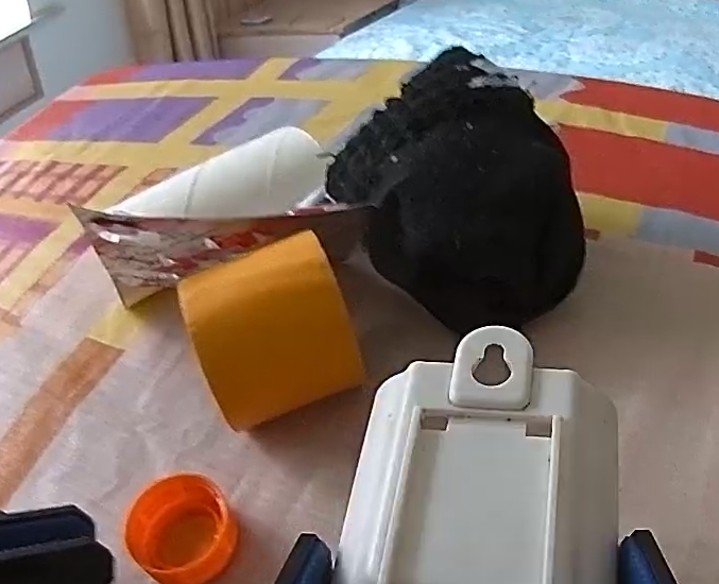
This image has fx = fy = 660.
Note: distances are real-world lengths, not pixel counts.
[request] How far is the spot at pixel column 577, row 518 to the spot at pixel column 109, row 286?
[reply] Somewhere around 22.5cm.
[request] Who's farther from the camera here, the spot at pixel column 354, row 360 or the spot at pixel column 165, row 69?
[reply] I'd go with the spot at pixel column 165, row 69.
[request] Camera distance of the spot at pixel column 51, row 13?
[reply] About 148.8cm.
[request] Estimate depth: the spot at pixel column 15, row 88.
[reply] About 146.6cm from the camera.
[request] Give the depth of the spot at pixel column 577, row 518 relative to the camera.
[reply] Roughly 10.2cm.
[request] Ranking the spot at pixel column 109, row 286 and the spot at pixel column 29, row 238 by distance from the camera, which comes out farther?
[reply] The spot at pixel column 29, row 238 is deeper.
